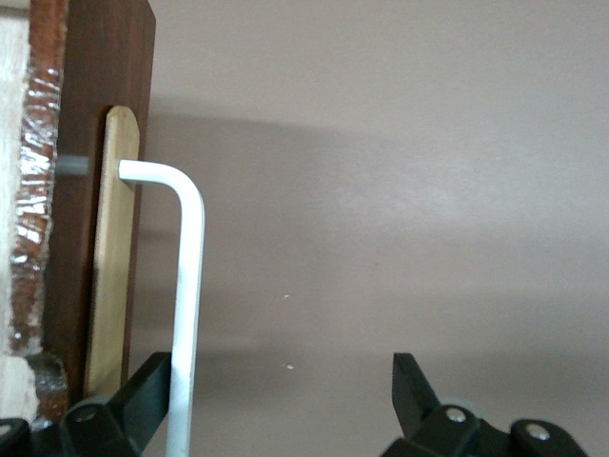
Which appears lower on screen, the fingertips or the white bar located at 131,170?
The fingertips.
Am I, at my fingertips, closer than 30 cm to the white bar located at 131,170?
Yes.
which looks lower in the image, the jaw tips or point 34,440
Point 34,440.
